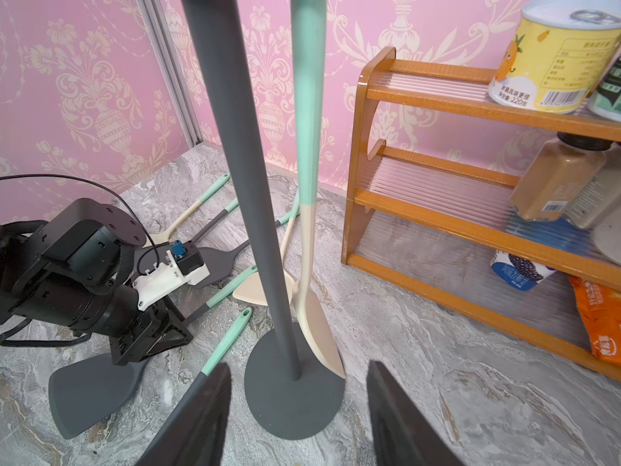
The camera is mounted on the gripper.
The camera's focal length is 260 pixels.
Subtracting the depth of the spatula at pixel column 304, row 202 from that of point column 503, row 326 gives 0.240 metres.
Depth-wise, of point column 477, row 84 and point column 493, row 193, the nearer is point column 477, row 84.
Point column 336, row 123 is at a depth of 0.556 metres.
The range from the camera to point column 579, row 444 is 0.326 metres.
Along the camera's viewing axis, point column 493, row 272 is 0.473 metres out.
From the spatula at pixel column 304, row 202 to point column 477, row 84 it is 0.266 metres.
Measured from the camera, point column 598, row 372 is 0.376 metres away.
